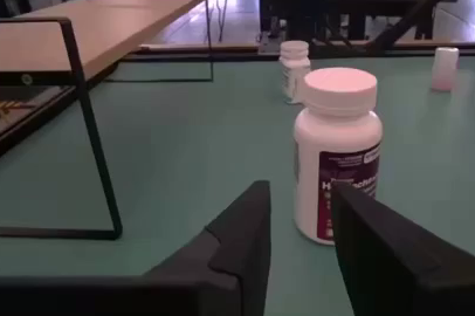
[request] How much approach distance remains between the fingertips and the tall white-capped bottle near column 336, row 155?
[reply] 14.8 centimeters
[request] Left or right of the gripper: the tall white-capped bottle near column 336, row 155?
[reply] right
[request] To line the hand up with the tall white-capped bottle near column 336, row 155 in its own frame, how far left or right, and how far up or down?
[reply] 3.8 centimeters right; 5.0 centimeters down
